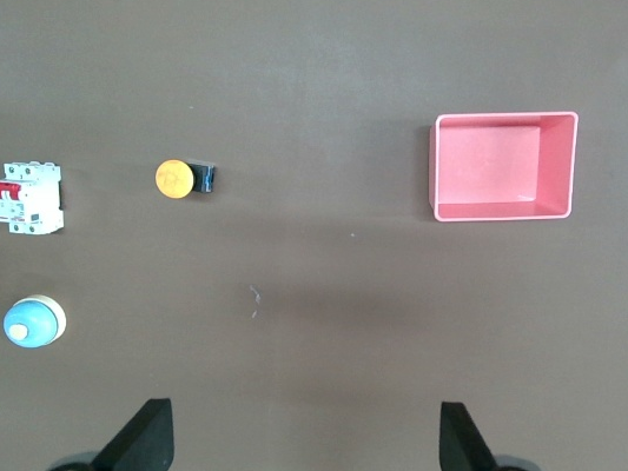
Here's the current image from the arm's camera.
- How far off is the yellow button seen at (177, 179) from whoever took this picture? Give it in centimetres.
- Approximately 47.4 centimetres
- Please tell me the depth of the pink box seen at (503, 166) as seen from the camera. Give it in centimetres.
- Approximately 52.9 centimetres
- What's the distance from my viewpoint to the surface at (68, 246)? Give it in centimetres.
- Approximately 57.8 centimetres
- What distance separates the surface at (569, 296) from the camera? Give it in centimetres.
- Approximately 55.5 centimetres
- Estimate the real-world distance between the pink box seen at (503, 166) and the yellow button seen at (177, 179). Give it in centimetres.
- Approximately 36.8 centimetres
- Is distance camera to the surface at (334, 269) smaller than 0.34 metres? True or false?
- False
